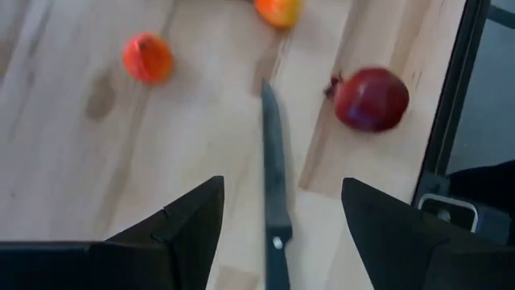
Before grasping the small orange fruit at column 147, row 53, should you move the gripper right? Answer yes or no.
No
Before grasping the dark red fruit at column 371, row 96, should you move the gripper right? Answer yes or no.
Yes
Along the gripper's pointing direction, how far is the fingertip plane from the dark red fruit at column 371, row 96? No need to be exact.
About 3 inches
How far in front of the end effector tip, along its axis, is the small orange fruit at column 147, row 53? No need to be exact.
About 3 inches
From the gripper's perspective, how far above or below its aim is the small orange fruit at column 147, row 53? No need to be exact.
Up by 2 inches
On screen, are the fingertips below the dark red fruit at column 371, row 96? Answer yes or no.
Yes
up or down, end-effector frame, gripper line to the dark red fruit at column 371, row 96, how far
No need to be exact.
Up by 1 inch
